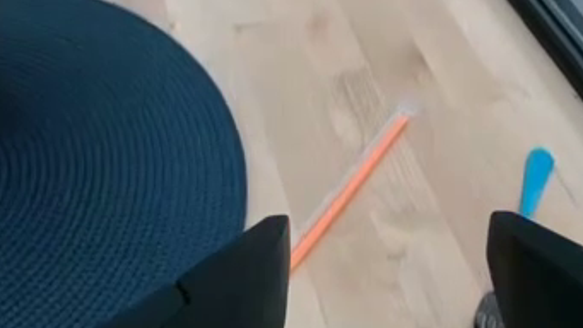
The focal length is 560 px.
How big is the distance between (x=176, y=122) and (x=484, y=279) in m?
0.219

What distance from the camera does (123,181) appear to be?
13.46 inches

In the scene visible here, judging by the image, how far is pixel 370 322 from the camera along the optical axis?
30.4 centimetres

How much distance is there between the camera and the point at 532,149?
38.5 centimetres

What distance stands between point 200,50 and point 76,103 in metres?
0.097

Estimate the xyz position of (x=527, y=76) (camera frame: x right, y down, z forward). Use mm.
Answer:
(192, -71, 429)

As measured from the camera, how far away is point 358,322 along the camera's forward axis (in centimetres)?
30.3

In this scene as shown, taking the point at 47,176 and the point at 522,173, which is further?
the point at 522,173

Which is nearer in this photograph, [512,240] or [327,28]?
[512,240]

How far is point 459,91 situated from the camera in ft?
1.355

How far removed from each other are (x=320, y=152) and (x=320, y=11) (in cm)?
14.9

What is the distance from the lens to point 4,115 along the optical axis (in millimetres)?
364

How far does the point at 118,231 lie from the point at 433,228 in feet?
0.615

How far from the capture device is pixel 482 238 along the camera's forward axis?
0.339m

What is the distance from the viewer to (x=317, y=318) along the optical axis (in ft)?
0.992

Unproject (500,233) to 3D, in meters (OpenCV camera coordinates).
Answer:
(0.038, 0.012, 0.097)

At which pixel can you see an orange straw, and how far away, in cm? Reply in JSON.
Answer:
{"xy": [349, 190], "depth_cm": 35.3}

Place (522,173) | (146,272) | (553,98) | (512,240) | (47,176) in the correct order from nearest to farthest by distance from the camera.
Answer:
(512,240), (146,272), (47,176), (522,173), (553,98)
